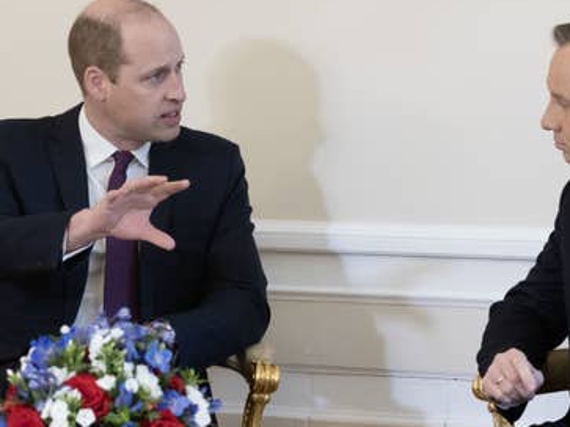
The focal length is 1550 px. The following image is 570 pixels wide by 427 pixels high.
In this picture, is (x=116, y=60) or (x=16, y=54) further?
(x=16, y=54)

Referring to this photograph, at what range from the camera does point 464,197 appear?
4303 mm

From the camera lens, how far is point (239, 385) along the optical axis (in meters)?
4.57

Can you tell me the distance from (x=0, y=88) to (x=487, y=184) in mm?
1453

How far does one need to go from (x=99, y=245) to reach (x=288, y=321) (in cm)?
79

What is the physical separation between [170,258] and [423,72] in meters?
0.94

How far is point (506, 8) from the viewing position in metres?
4.23

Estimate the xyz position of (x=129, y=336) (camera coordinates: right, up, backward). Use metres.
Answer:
(-0.27, -0.21, -2.71)

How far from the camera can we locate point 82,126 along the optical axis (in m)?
3.93

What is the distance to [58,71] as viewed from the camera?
4.54 meters

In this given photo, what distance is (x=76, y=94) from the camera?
14.9ft

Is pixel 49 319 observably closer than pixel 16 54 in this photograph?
Yes

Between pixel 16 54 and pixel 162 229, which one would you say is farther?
pixel 16 54

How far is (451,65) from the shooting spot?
428 cm

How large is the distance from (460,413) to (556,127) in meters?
1.30

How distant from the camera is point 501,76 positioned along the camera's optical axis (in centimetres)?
425

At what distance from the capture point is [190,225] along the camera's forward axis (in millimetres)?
3900

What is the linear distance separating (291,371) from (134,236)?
1.16m

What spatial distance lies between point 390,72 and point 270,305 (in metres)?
0.75

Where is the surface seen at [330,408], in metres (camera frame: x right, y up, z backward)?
(0.13, -0.57, -4.50)

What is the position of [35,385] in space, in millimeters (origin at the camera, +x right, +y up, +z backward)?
(-421, -290, -2646)
